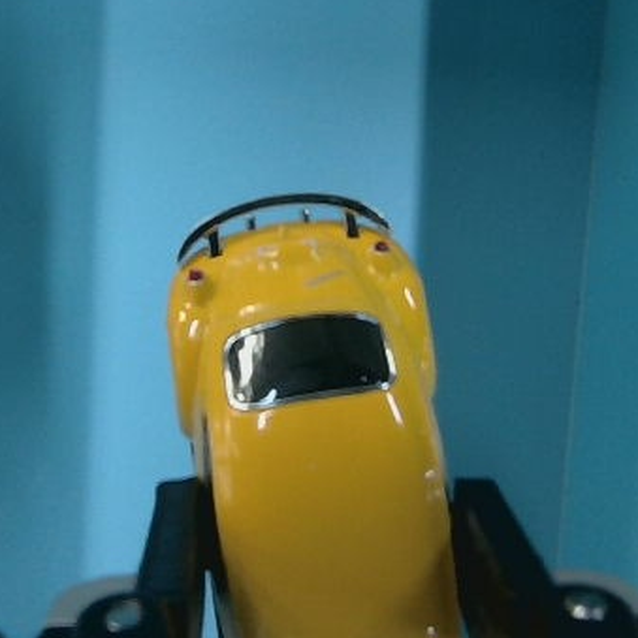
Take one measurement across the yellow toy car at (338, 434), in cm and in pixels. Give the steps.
Real span ≈ 4.0 cm
Opposite edges: (193, 451), (434, 424)
Apparent span = √((434 − 193)² + (451 − 424)²) = 243 px
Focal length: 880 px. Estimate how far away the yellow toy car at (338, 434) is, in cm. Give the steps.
Depth = focal length × real span ÷ apparent span = 880 × 4.0 ÷ 243 = 14.5 cm
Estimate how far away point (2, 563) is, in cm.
26.5
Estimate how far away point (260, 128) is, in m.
0.266
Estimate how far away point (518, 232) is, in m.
0.285
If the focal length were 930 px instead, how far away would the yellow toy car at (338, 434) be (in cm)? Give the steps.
Depth = focal length × real span ÷ apparent span = 930 × 4.0 ÷ 243 = 15.3 cm
